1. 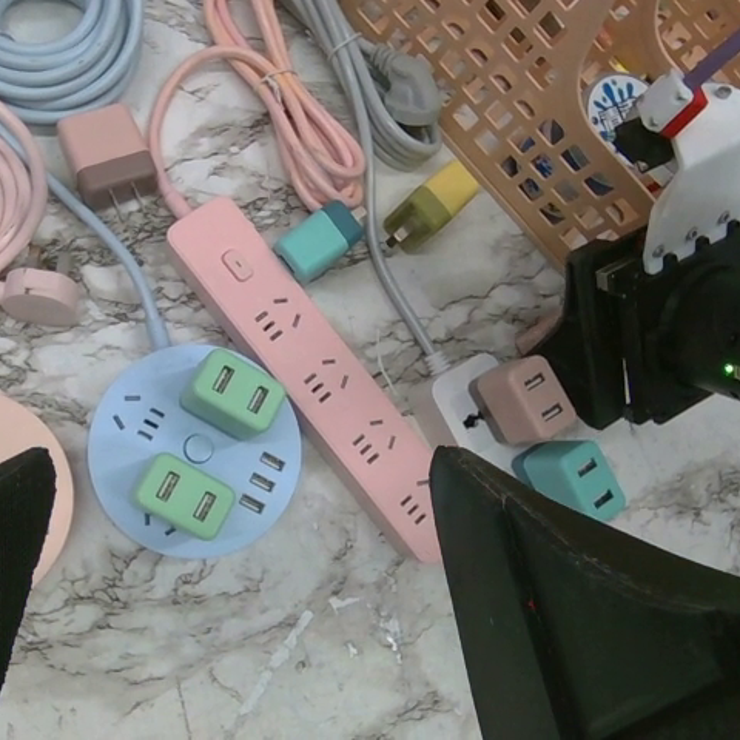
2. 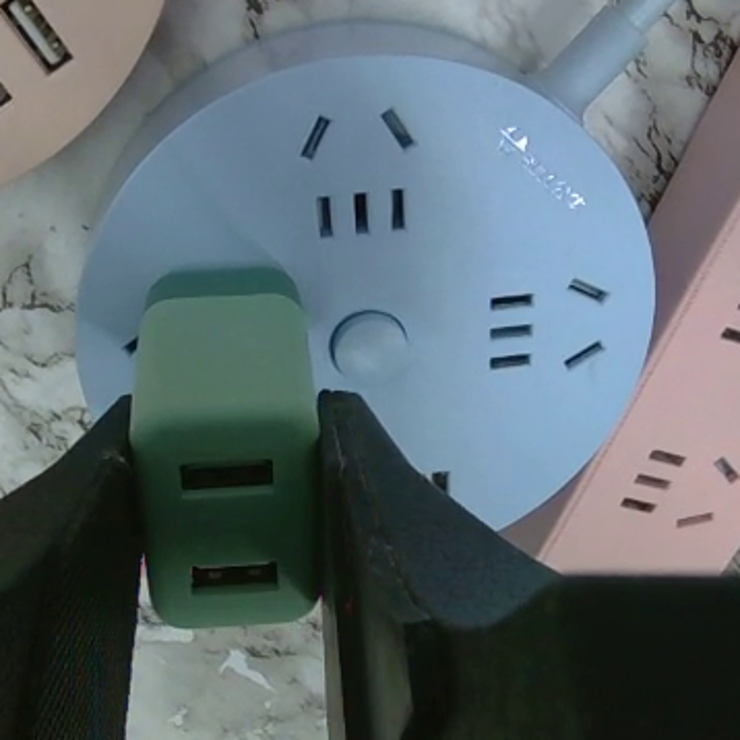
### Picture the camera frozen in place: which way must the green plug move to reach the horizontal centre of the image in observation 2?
Right.

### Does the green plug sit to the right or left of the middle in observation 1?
Left.

